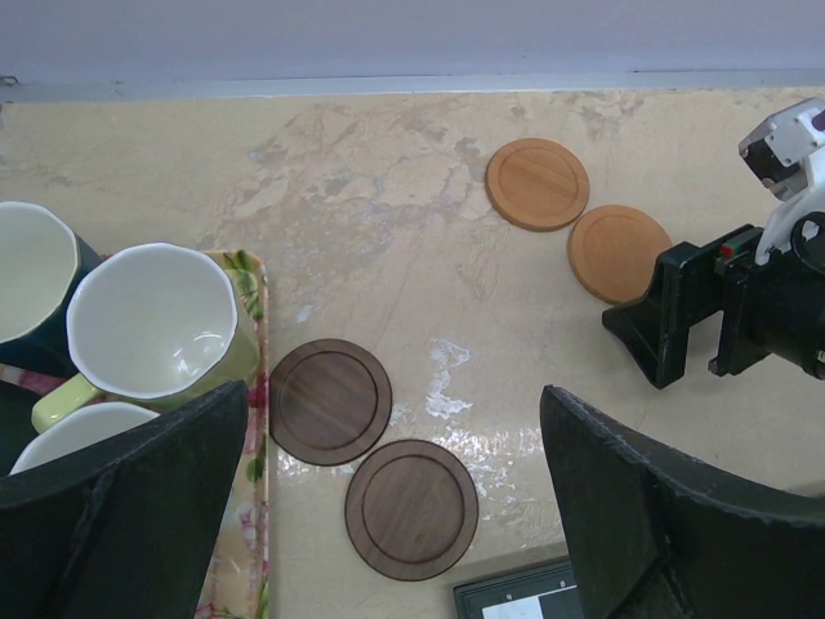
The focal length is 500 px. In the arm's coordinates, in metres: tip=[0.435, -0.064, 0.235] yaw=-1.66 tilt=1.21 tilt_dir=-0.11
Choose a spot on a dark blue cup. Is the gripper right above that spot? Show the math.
Dark blue cup: pixel (44, 258)
Going straight down, the gripper lands at: (388, 461)
Gap right in the image ~ -0.188 m
Gap up in the image ~ 0.095 m
Image right, in the arm's axes = (cos(yaw), sin(yaw)) = (cos(-1.66), sin(-1.66)) = (-0.089, -0.996)
Image up, in the arm's axes = (-sin(yaw), cos(yaw)) = (0.996, -0.089)
Move = gap right * image right + gap up * image up = -0.188 * (-0.089, -0.996) + 0.095 * (0.996, -0.089) = (0.111, 0.179) m
Target = tip + move = (0.435, -0.064) + (0.111, 0.179) = (0.546, 0.115) m
Length of the move = sqrt(0.111**2 + 0.179**2) = 0.211 m
Lined up (within 0.02 m)? 0.211 >= 0.02, so no
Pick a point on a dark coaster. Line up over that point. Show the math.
Dark coaster: pixel (330, 405)
Going straight down, the gripper lands at: (388, 461)
Gap right in the image ~ -0.042 m
Gap up in the image ~ 0.038 m
Image right, in the arm's axes = (cos(yaw), sin(yaw)) = (cos(-1.66), sin(-1.66)) = (-0.089, -0.996)
Image up, in the arm's axes = (-sin(yaw), cos(yaw)) = (0.996, -0.089)
Move = gap right * image right + gap up * image up = -0.042 * (-0.089, -0.996) + 0.038 * (0.996, -0.089) = (0.042, 0.038) m
Target = tip + move = (0.435, -0.064) + (0.042, 0.038) = (0.477, -0.026) m
Length of the move = sqrt(0.042**2 + 0.038**2) = 0.057 m
Already lined up (within 0.02 m)? 0.057 >= 0.02, so no
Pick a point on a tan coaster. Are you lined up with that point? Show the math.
Tan coaster: pixel (536, 179)
Going straight down, the gripper lands at: (388, 461)
Gap right in the image ~ 0.122 m
Gap up in the image ~ 0.233 m
Image right, in the arm's axes = (cos(yaw), sin(yaw)) = (cos(-1.66), sin(-1.66)) = (-0.089, -0.996)
Image up, in the arm's axes = (-sin(yaw), cos(yaw)) = (0.996, -0.089)
Move = gap right * image right + gap up * image up = 0.122 * (-0.089, -0.996) + 0.233 * (0.996, -0.089) = (0.221, -0.142) m
Target = tip + move = (0.435, -0.064) + (0.221, -0.142) = (0.656, -0.206) m
Length of the move = sqrt(0.221**2 + (-0.142)**2) = 0.263 m
Lined up (within 0.02 m)? 0.263 >= 0.02, so no
